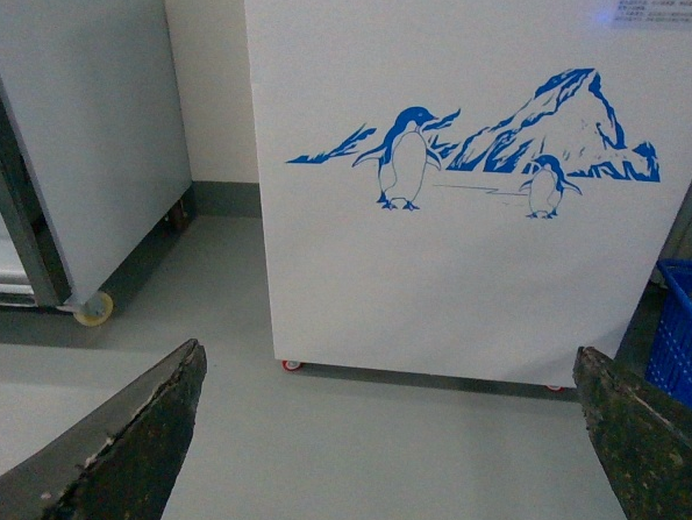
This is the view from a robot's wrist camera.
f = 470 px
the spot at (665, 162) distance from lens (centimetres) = 49.5
